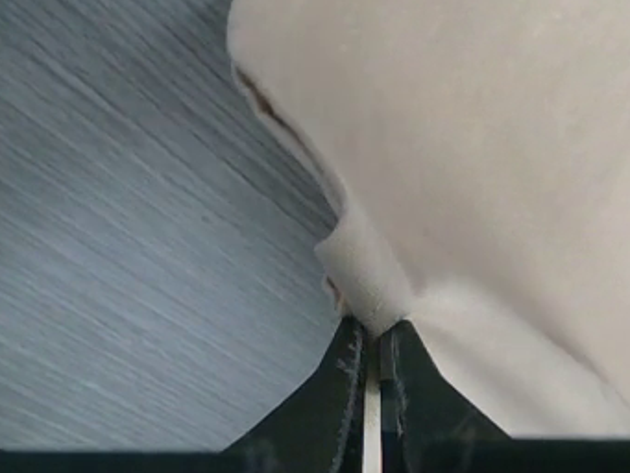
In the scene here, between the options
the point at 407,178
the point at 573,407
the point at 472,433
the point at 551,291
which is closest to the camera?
the point at 472,433

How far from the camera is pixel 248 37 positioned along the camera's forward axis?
9.48 inches

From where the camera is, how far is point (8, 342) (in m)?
0.256

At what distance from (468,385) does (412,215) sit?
3.51 inches

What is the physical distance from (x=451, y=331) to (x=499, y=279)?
0.101 ft

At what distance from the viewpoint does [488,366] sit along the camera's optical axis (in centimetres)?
32.1

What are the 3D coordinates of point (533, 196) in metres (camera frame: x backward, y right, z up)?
(-0.299, 0.092, 0.017)

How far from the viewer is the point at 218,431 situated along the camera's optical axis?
0.295 meters

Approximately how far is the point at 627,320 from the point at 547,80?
137 millimetres

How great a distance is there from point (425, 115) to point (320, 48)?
4.8 cm

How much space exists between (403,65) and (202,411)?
0.153 meters

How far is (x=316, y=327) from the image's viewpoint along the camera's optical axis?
29.1 centimetres

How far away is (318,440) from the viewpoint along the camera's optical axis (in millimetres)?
84

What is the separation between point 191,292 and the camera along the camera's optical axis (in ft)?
0.881

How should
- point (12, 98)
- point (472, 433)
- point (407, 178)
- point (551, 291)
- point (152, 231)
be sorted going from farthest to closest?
point (551, 291) → point (407, 178) → point (152, 231) → point (12, 98) → point (472, 433)

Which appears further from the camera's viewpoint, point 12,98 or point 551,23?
point 551,23

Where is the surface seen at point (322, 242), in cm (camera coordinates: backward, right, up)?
(-26.9, 0.3, -0.2)

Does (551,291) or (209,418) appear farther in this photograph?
(551,291)

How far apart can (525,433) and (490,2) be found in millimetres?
202

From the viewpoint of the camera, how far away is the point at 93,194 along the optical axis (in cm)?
24.5

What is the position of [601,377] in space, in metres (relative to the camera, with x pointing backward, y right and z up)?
(-0.353, 0.145, -0.072)

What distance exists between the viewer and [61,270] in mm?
252

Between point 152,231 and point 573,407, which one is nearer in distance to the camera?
point 152,231
